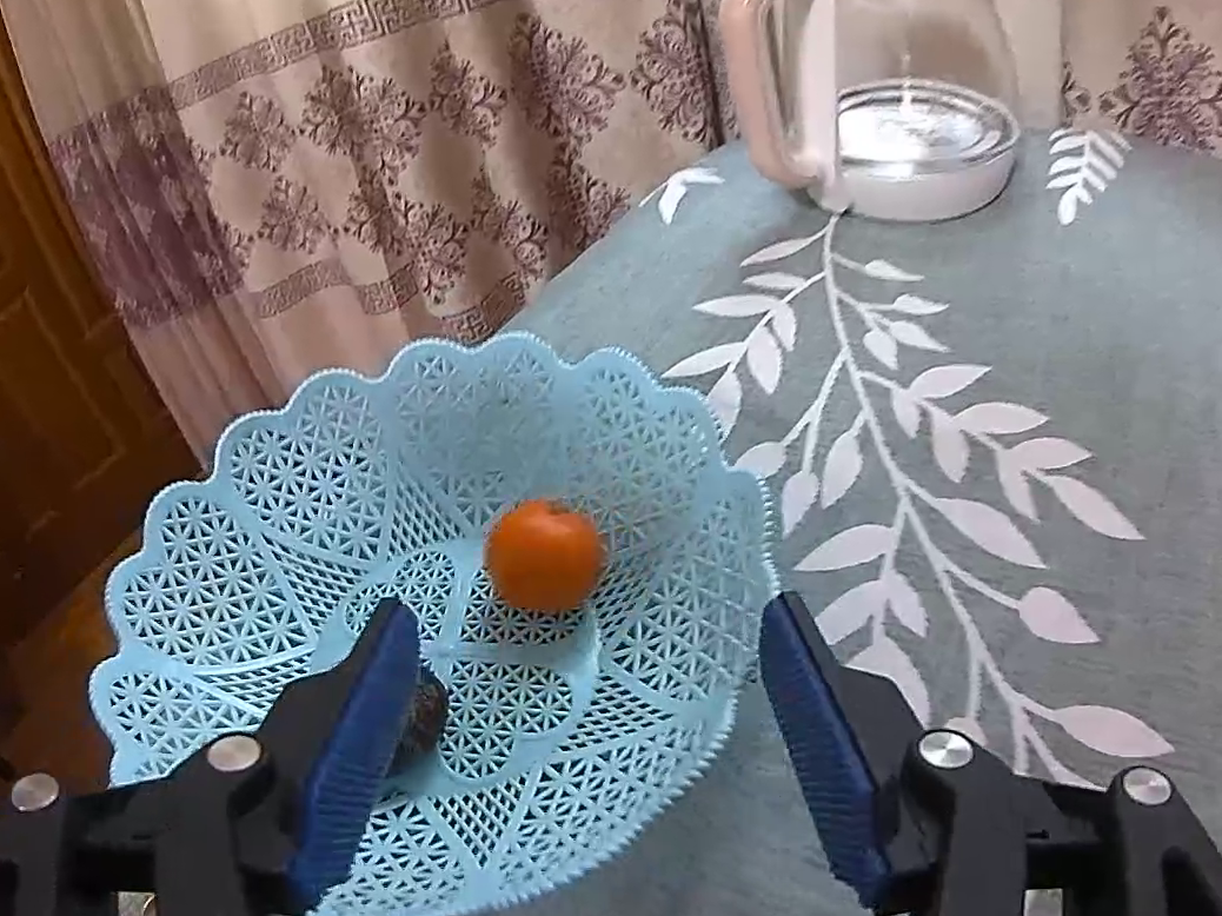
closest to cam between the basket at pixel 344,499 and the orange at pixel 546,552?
That would be the orange.

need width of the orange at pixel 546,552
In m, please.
roughly 0.039 m

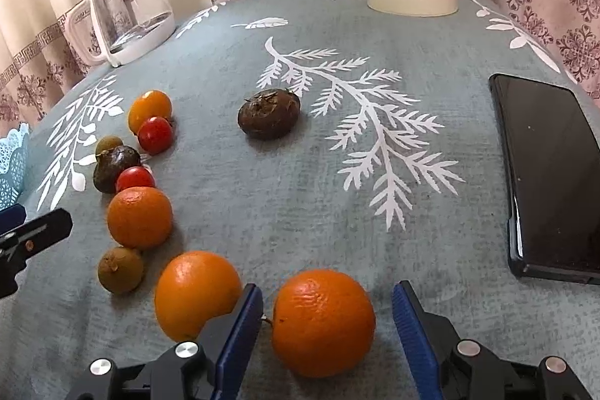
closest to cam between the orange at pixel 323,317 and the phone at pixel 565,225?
That would be the orange.

